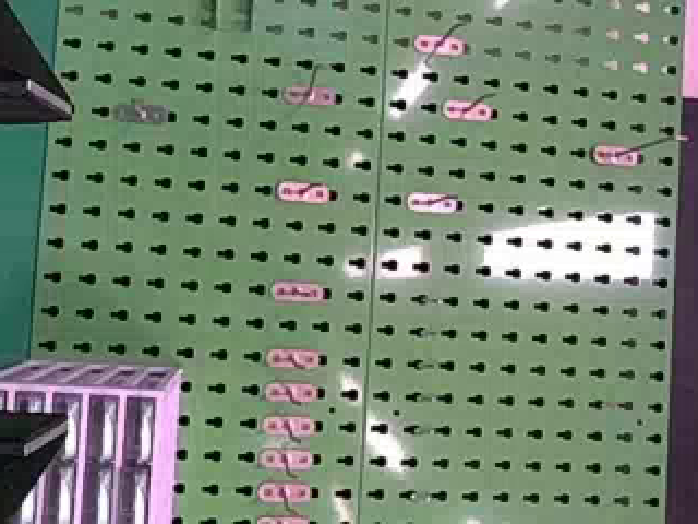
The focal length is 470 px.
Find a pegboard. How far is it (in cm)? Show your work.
Position in the image: (465, 247)
Edges: (40, 262), (670, 262)
Apparent size = 670 - 40 = 630 px
Physical size ≈ 96.5 cm
Distance = focal length · physical size / apparent size = 470 · 96.5 / 630 = 72.0 cm
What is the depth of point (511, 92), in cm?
73.0
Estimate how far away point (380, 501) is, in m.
0.697
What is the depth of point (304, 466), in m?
0.689
